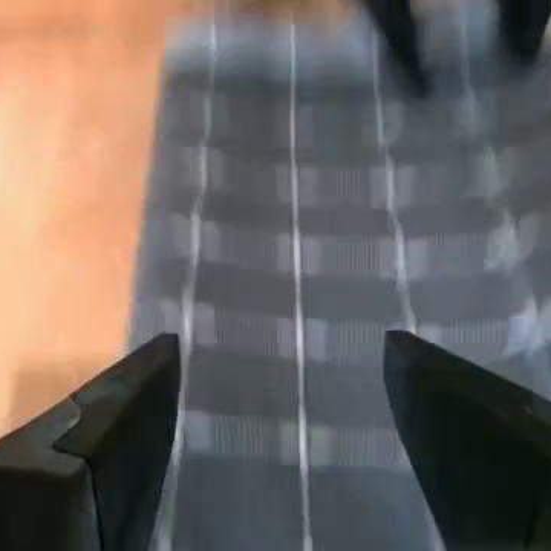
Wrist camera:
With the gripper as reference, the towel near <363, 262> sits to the right.
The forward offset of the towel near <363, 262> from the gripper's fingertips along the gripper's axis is 6.9 centimetres.
